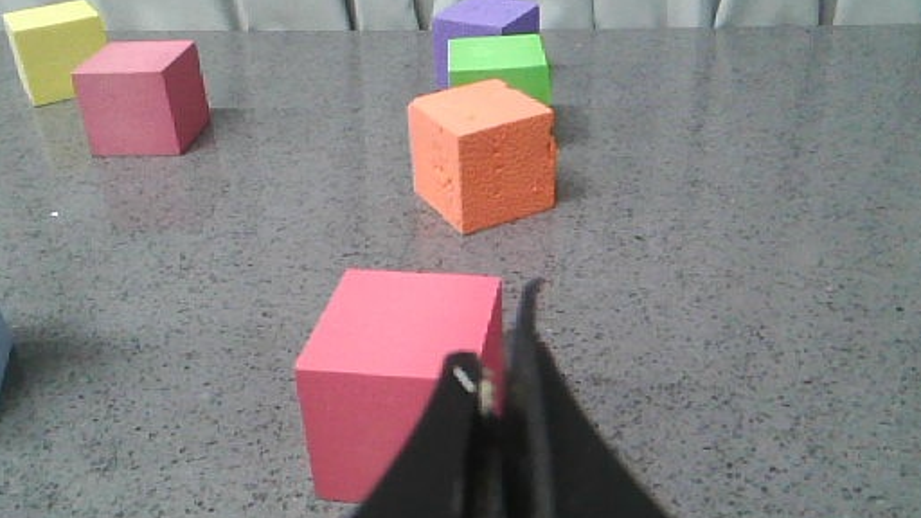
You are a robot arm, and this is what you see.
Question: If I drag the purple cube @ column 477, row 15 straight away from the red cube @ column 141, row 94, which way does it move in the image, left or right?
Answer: Right

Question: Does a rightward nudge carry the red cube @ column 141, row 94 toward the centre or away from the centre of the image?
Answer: Toward the centre

